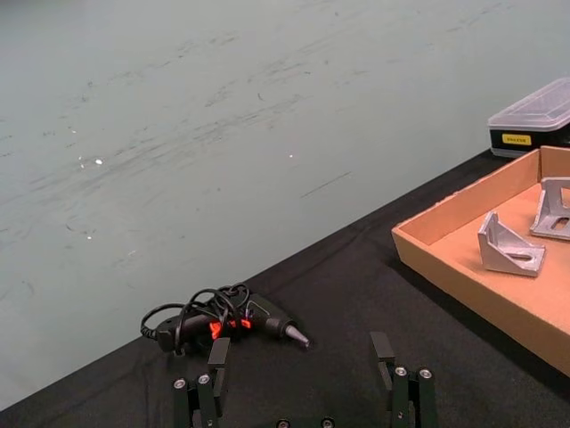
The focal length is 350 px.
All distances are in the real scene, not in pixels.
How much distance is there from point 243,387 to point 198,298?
0.413 metres

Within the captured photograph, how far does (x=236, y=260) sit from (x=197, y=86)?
1.099 ft

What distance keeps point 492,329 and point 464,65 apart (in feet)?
2.225

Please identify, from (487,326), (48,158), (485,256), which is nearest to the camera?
(487,326)

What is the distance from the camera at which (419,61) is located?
71.3cm

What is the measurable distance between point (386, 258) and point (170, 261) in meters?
0.440

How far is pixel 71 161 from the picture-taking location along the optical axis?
570 millimetres

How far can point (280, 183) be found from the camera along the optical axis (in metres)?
0.691

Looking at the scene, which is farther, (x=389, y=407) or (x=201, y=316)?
(x=201, y=316)

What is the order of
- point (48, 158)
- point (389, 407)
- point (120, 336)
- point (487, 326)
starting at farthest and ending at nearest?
1. point (120, 336)
2. point (48, 158)
3. point (487, 326)
4. point (389, 407)

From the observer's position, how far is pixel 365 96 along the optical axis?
2.292ft

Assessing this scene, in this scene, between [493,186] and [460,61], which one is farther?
[460,61]

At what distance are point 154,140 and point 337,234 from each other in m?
0.361

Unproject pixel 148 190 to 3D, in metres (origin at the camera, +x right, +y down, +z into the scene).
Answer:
(-0.244, -0.032, 0.618)

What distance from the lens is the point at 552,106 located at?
42.5 centimetres

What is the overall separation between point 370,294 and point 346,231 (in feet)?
0.408

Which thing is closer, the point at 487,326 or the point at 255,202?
the point at 487,326

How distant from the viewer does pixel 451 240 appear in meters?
0.354

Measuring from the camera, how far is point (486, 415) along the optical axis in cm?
20.3

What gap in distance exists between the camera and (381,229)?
41.5cm

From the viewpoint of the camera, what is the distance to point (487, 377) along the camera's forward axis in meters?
0.222

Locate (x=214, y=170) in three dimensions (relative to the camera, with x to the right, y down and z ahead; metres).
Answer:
(-0.133, -0.070, 0.644)

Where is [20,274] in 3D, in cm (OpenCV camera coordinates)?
(-44.8, 11.0, 58.7)
